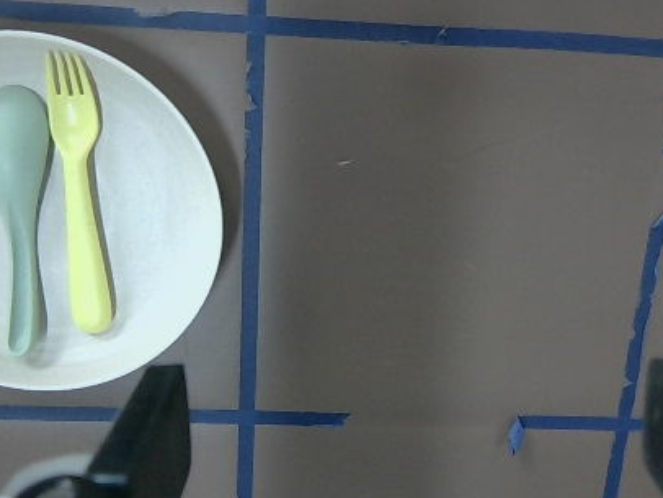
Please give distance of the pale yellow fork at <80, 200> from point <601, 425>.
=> about 344 mm
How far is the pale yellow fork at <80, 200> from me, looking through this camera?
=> about 420 mm
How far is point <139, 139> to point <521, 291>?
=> about 237 mm
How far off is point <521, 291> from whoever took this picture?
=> about 454 mm
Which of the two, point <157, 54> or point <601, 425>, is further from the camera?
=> point <601, 425>
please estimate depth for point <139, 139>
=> about 418 mm
